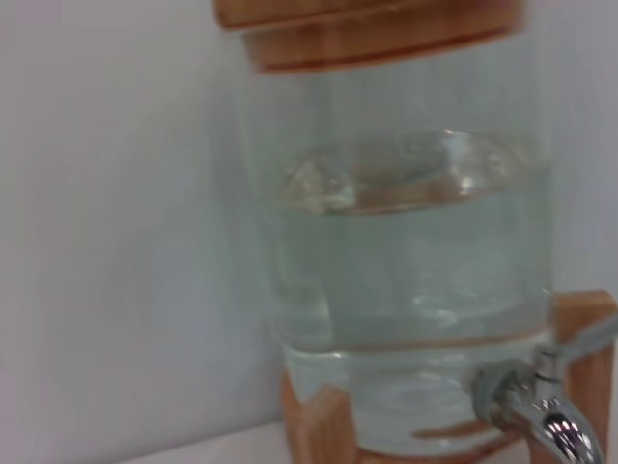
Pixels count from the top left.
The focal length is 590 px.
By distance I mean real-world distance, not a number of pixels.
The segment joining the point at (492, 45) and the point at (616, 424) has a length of 310 mm.
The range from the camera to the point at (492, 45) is 237 mm.
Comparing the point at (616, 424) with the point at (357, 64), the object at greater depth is the point at (616, 424).
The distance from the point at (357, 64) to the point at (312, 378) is 159 mm.
